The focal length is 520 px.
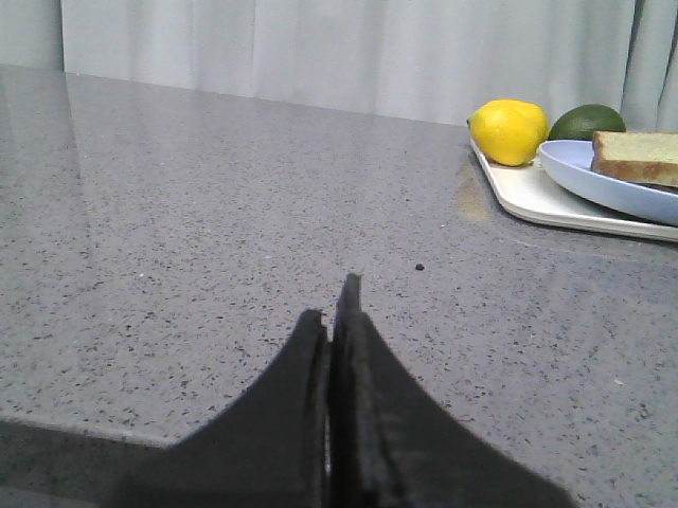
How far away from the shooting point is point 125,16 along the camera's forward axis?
744 mm

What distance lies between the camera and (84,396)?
0.688 ft

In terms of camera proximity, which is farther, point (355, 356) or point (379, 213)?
point (379, 213)

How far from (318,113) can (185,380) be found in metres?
0.55

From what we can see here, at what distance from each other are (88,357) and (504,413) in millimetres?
182

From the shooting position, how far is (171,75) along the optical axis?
771mm

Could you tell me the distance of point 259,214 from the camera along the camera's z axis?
389 millimetres

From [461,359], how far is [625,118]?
62.0cm

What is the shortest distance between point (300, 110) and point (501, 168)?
11.78 inches

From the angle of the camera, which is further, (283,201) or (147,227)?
(283,201)

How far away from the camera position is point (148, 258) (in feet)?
1.03

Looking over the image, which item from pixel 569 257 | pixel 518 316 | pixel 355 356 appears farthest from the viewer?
pixel 569 257

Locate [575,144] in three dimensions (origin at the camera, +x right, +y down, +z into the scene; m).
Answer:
(0.246, -0.092, 0.548)

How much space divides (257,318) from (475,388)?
0.11 metres

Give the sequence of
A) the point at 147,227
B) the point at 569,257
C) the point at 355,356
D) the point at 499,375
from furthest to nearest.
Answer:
the point at 569,257 > the point at 147,227 > the point at 499,375 > the point at 355,356

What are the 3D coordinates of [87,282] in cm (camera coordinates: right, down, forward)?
(-13.6, 2.7, 28.5)

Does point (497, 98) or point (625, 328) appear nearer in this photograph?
point (625, 328)

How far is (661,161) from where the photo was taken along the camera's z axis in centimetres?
44.2

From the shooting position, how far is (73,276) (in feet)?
0.94

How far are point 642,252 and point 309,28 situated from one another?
513 mm

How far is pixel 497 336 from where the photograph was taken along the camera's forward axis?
0.28m

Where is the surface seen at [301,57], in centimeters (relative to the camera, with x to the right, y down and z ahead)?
(-5.4, -24.7, 73.8)

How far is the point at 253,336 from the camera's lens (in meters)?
0.26
